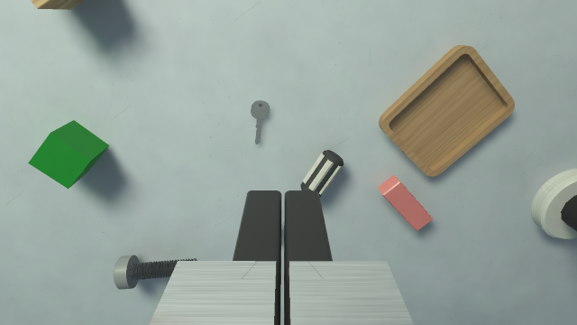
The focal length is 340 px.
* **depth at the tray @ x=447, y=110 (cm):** 36.1
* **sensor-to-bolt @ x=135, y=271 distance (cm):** 39.4
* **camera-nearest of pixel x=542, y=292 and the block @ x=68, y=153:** block @ x=68, y=153
